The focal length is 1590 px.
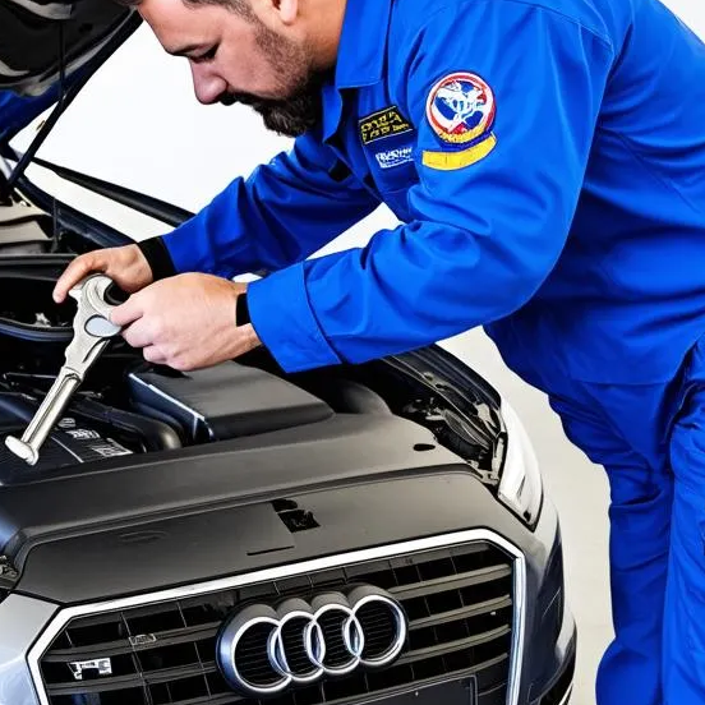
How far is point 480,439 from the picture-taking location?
2322mm

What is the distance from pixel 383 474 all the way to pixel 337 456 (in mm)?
70

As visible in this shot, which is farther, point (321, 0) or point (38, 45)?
point (38, 45)

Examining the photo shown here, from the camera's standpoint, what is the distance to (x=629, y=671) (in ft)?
7.14

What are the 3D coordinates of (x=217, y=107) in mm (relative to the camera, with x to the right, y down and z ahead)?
(-611, -1108, 7191)

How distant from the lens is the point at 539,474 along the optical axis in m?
2.36

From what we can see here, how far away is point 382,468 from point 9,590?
0.55 m

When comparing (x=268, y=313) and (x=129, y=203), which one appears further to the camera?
(x=129, y=203)

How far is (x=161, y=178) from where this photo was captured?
296 inches

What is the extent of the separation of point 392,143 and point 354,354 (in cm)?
30

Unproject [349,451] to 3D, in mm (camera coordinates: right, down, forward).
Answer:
(-5, 134, 2161)

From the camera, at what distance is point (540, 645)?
2.15m

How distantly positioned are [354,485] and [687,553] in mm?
436

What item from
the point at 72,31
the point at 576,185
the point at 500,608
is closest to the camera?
the point at 576,185

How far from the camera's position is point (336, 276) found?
1.78 meters

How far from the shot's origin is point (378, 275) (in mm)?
1748

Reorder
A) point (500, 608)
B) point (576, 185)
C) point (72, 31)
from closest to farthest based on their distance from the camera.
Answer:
1. point (576, 185)
2. point (500, 608)
3. point (72, 31)

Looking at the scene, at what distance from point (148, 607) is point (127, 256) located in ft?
1.86

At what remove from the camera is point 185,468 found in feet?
6.80

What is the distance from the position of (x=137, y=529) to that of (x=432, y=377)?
762mm

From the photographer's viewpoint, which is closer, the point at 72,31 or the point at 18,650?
the point at 18,650

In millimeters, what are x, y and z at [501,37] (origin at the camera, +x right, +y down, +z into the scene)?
(159, -337, 1706)

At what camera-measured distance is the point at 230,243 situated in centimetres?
235
